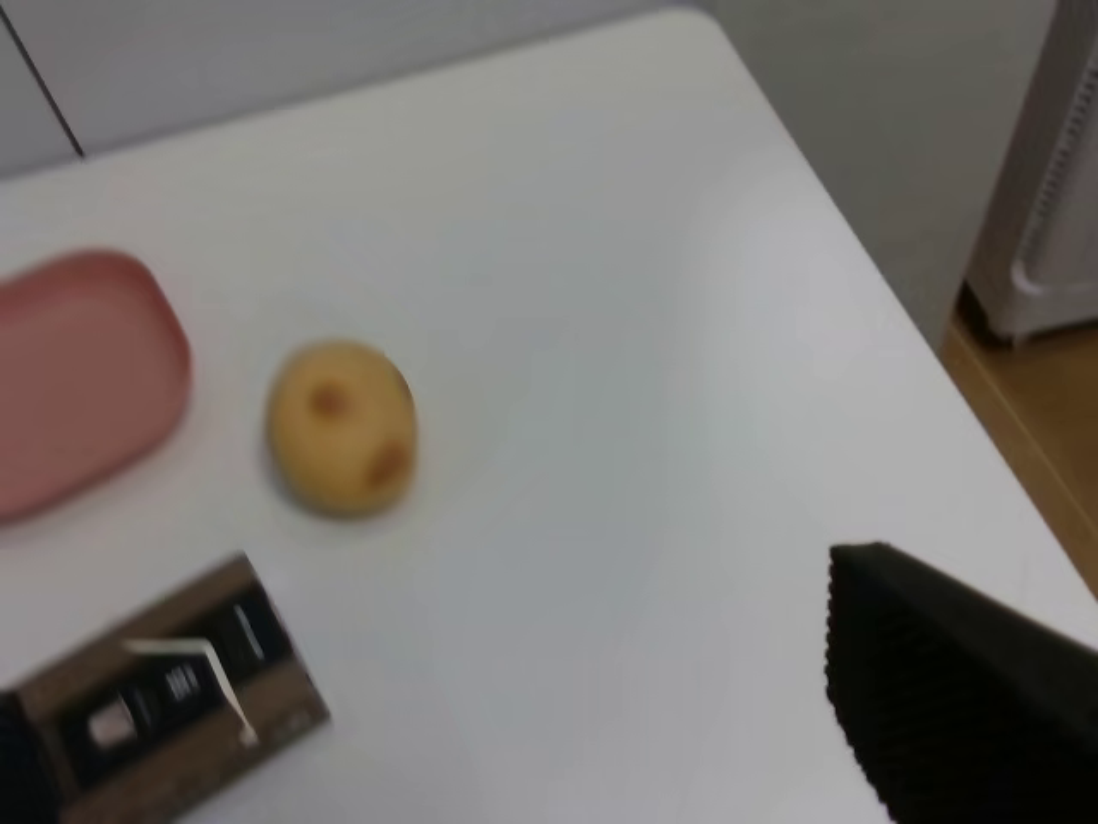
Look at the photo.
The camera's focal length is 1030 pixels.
Look at the box @ [163, 704]: is the egg @ [340, 428] to its left or its right in the photo?
right
Can you tell me if the egg @ [340, 428] is too wide for a gripper that opens to 3cm? (yes/no)
Yes.
Which way does the egg @ [340, 428] have to go in the picture to reach the box @ [163, 704]? Up or down?
down
